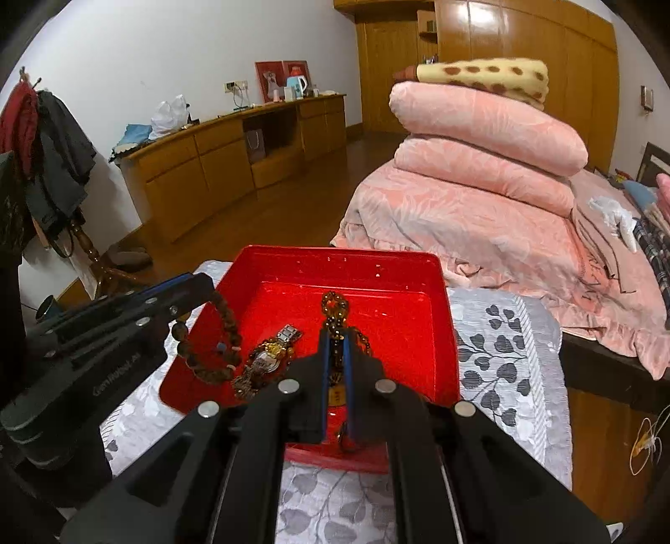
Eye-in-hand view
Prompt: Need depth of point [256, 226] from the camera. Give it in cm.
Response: approx. 143 centimeters

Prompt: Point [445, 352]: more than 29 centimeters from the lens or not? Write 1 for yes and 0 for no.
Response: 0

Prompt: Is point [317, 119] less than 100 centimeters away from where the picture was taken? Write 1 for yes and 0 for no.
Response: 0

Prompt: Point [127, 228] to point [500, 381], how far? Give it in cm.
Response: approx. 207 centimeters

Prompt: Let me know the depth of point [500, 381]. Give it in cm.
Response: approx. 22 centimeters

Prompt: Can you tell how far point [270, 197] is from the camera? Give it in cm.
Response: approx. 172 centimeters

